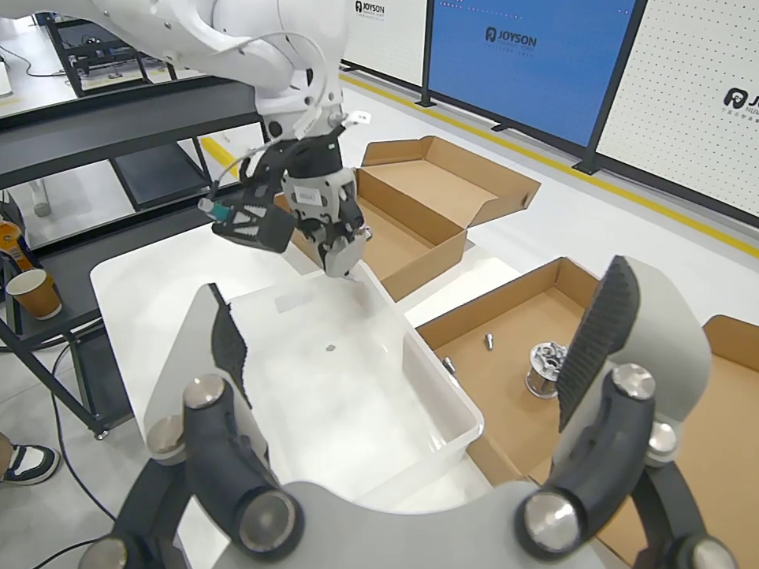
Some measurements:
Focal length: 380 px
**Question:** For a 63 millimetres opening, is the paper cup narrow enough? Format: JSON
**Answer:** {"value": false}

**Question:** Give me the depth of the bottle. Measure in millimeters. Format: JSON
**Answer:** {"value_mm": 729}

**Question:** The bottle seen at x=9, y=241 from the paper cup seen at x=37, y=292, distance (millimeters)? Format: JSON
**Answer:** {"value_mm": 127}

